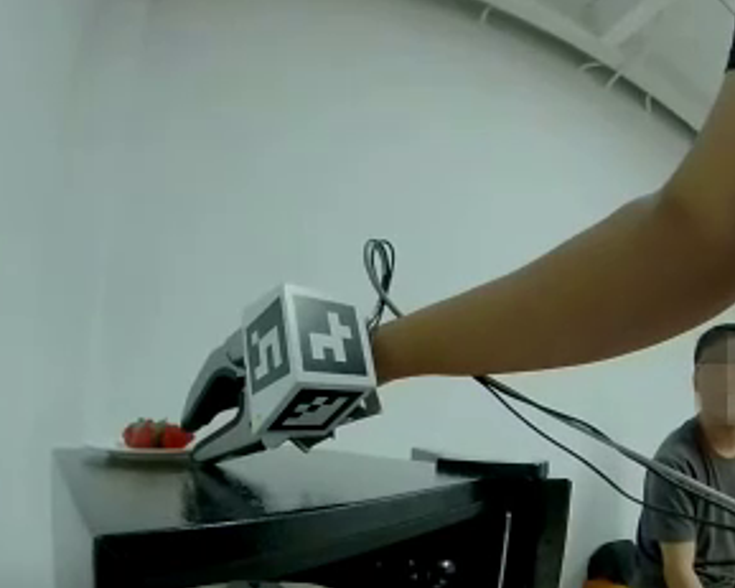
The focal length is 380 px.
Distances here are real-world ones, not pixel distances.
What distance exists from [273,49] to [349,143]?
40.6 cm

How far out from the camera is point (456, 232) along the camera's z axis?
120.6 cm

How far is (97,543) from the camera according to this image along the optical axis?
0.099m

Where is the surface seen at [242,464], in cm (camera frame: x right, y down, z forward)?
(-10.8, 15.3, 31.1)

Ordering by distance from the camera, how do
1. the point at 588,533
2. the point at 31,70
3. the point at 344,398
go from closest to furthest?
the point at 344,398 < the point at 31,70 < the point at 588,533

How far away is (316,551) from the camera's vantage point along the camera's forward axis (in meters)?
0.176

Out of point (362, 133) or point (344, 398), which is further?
point (362, 133)

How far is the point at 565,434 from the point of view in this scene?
1.202m

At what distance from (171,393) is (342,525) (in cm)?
72.3

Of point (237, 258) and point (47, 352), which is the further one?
point (237, 258)

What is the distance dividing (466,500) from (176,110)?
1.138m

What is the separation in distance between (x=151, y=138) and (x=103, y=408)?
723mm

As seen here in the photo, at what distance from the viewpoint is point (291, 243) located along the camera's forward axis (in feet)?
3.253

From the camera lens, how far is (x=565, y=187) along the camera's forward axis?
1.476 meters

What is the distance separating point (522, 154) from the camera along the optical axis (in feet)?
4.670

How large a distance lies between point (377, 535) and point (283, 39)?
1.404 m

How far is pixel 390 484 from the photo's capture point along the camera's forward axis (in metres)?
0.273

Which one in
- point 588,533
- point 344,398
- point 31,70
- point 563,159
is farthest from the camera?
point 563,159

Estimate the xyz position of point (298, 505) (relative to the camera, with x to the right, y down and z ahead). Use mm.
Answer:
(-33, 115, 188)

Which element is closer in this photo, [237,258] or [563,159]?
[237,258]

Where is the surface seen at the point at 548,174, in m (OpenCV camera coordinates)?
(0.658, -0.443, 1.450)

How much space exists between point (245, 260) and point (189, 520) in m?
0.845

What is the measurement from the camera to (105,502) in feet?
0.462
